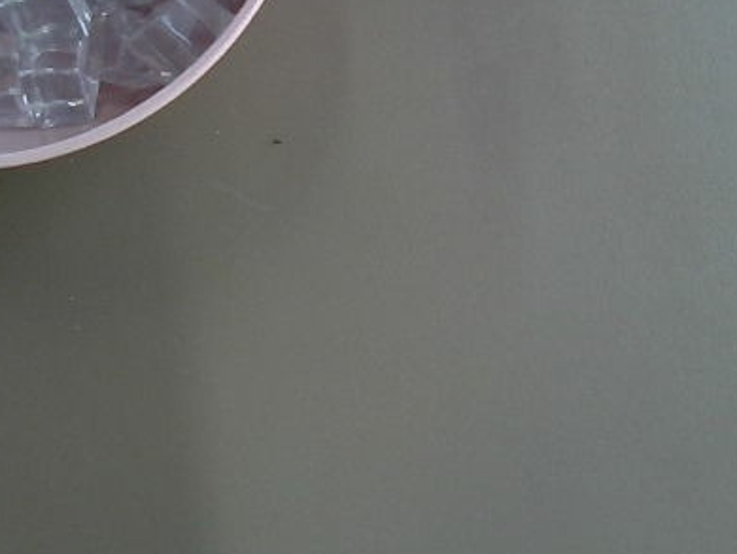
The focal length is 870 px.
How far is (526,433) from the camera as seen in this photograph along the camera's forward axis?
0.346 metres

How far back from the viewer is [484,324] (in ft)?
1.120

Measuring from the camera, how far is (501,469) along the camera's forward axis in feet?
1.139

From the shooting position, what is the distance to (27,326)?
33.1 centimetres

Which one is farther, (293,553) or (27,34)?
(293,553)

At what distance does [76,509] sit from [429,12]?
9.27 inches

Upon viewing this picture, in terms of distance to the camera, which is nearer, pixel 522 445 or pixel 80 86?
pixel 80 86

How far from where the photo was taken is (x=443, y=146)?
33.4 centimetres

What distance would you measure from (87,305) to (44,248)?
0.090 ft

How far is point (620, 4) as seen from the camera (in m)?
0.334

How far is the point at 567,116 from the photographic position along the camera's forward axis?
13.24 inches

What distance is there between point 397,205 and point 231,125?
0.070 m

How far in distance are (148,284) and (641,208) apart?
0.191 meters

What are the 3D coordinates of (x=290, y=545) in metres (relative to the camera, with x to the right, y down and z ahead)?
(-0.031, 0.105, 0.345)

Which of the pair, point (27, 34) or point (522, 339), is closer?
point (27, 34)

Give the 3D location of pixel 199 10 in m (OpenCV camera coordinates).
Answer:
(-0.051, -0.081, 0.260)

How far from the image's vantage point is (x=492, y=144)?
0.335 meters

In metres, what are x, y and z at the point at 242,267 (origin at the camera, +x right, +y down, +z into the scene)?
(-0.048, -0.004, 0.334)

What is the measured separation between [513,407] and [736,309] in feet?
0.307

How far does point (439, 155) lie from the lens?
13.18 inches

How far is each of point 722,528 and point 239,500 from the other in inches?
7.45
